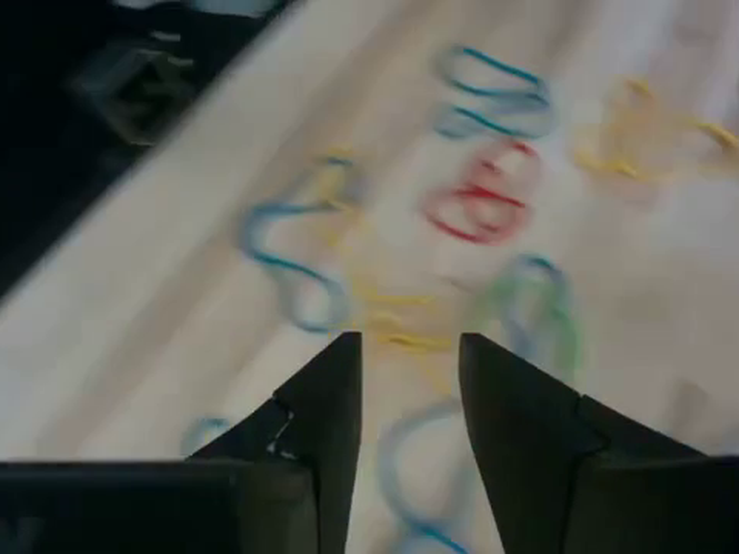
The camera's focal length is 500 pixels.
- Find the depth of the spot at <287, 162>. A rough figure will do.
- Approximately 0.30m
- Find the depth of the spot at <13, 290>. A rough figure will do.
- Approximately 0.28m
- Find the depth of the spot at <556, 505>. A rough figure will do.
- Approximately 0.07m
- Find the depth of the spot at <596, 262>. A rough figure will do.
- Approximately 0.26m
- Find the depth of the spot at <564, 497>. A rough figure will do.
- Approximately 0.06m
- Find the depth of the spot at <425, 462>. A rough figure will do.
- Approximately 0.22m
